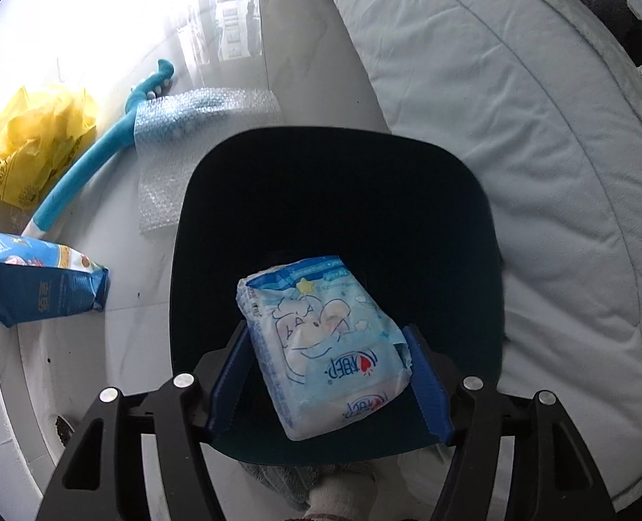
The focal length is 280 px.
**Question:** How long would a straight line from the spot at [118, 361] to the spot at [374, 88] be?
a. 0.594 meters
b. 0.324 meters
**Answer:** a

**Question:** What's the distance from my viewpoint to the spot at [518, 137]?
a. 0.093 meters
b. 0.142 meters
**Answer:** b

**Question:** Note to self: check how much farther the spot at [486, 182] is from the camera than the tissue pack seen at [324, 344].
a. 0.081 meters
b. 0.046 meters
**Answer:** a

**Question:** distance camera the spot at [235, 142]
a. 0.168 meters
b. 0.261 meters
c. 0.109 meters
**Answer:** a

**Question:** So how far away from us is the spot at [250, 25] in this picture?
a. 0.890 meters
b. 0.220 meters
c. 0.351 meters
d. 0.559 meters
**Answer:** d

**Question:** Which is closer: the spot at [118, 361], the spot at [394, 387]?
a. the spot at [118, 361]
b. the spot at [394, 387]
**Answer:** b

